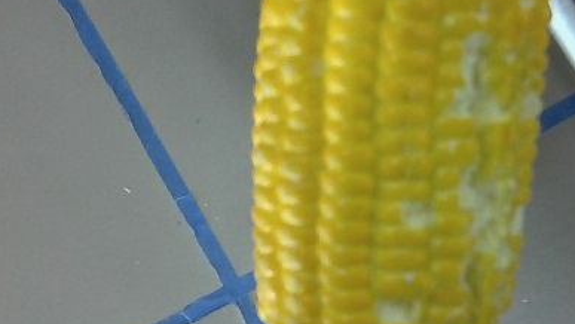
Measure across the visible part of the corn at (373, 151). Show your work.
Real span ≈ 4.4 cm
Endpoints: (255, 139), (531, 168)
Span in the image = √((531 − 255)² + (168 − 139)²) = 278 px
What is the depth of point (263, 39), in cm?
10.7
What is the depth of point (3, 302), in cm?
38.9
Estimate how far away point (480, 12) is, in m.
0.098
